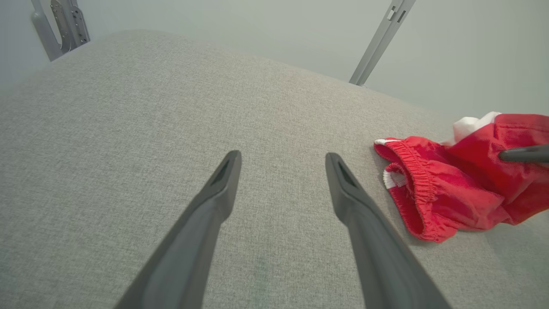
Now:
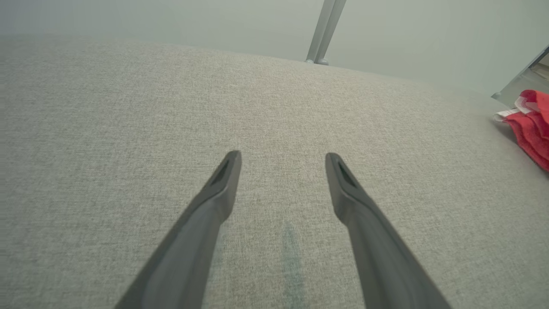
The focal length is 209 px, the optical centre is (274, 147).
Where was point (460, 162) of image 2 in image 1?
hidden
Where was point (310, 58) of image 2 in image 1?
[352, 81]
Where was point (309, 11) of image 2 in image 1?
[360, 45]
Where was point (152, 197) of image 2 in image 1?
[259, 138]
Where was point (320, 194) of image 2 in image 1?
[355, 162]
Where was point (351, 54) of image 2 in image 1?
[390, 85]
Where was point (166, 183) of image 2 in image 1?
[266, 133]
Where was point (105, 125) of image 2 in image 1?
[230, 97]
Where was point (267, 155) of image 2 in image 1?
[324, 133]
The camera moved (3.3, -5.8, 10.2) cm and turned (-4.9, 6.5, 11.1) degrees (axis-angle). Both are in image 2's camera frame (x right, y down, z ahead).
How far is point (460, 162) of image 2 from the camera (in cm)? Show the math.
In image 1: hidden, so can't triangulate
Estimated depth: about 23.3 cm
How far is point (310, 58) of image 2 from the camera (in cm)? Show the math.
In image 1: (352, 81)
Lens distortion: small
Corrected for the turn = (352, 81) rotated by (4.9, -6.5, -11.1) degrees = (313, 52)
Disparity in y = 52 - 58 = -6 px, too small to triangulate
Estimated depth: about 64.5 cm
